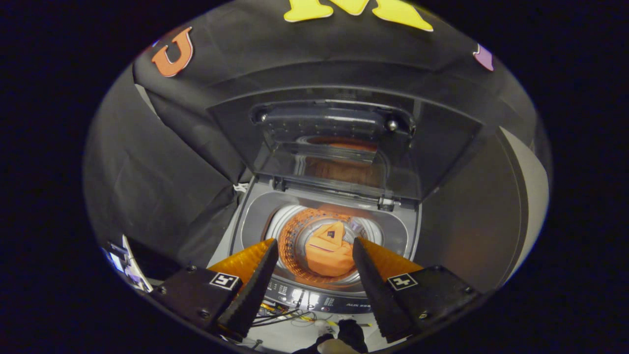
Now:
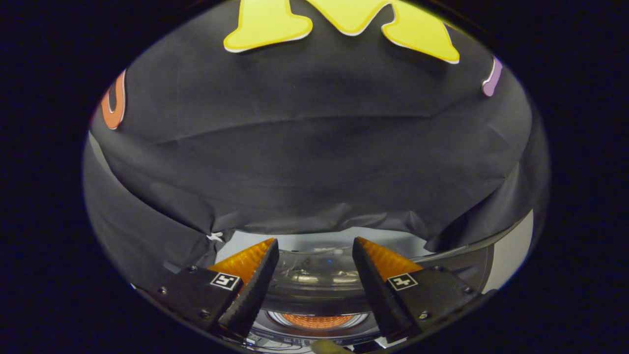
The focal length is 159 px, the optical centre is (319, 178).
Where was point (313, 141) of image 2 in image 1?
[341, 78]
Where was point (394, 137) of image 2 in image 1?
[404, 81]
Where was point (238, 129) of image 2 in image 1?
[287, 67]
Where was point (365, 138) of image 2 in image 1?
[380, 78]
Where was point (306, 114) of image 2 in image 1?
[336, 58]
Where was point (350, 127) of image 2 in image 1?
[368, 68]
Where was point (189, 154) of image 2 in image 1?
[241, 89]
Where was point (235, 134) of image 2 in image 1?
[284, 71]
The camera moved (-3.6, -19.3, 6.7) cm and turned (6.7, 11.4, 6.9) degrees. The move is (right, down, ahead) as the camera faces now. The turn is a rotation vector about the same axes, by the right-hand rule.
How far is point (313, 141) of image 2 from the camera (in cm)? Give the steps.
Same point in image 1: (341, 78)
Lens distortion: too large to triangulate
Depth by eye ≈ 32.5 cm
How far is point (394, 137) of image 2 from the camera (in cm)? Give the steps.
Same point in image 1: (404, 81)
Lens distortion: too large to triangulate
Depth by eye ≈ 32.1 cm
